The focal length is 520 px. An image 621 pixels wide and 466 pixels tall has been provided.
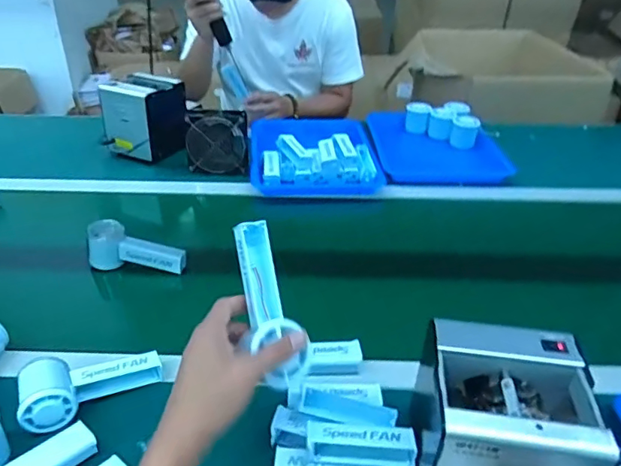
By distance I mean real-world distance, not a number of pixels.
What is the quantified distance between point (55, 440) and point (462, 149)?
984 mm

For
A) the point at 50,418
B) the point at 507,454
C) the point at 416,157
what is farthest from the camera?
the point at 416,157

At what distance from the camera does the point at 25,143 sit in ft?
3.837

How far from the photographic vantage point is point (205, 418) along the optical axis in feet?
1.292

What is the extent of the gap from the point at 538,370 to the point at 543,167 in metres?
0.887

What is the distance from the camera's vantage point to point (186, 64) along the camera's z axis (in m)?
1.286

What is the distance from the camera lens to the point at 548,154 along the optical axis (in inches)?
48.94

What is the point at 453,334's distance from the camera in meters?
0.484

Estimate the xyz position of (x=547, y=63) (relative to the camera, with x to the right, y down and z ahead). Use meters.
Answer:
(0.702, -0.503, 1.592)

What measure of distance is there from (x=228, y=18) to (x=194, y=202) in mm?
548

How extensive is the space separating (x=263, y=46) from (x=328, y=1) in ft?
0.652

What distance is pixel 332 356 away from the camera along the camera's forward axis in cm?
61.8

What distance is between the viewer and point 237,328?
509 mm

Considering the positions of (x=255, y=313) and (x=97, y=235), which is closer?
(x=255, y=313)

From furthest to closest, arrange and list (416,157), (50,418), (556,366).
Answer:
(416,157)
(50,418)
(556,366)

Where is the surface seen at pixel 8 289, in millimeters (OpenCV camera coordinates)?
(-580, 109, 961)

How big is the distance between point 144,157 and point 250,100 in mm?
296

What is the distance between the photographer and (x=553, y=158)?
48.74 inches

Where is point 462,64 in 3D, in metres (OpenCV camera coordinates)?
(0.529, -0.588, 1.849)

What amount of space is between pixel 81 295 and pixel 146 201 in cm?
24.3

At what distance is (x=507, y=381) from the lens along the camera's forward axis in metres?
0.450

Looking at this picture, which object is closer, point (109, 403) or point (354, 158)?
point (109, 403)
